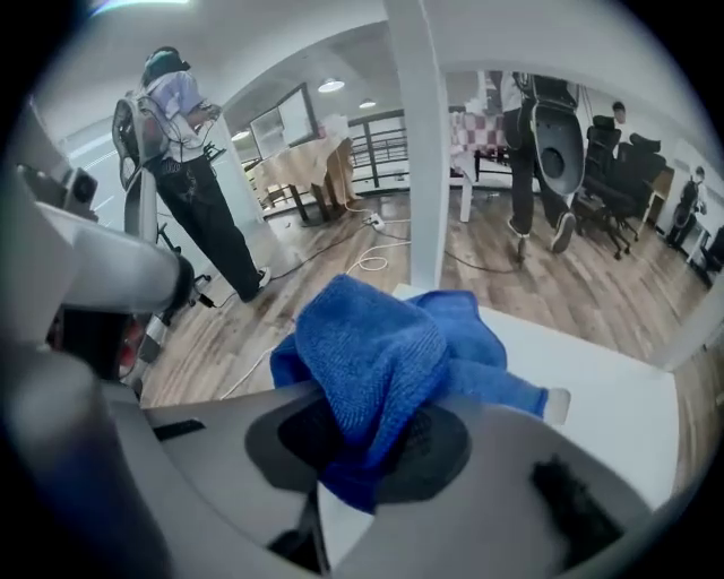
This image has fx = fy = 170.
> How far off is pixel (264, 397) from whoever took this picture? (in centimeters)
Somewhere near 6.5 centimeters.
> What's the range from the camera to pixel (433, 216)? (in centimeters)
Depth: 12.0 centimeters.
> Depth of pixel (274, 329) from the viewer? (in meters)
Somewhere near 0.771 meters.
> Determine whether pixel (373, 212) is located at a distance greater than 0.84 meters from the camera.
Yes
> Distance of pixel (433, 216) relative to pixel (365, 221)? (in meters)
Straight line: 1.448 meters.
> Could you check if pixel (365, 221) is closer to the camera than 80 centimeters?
No
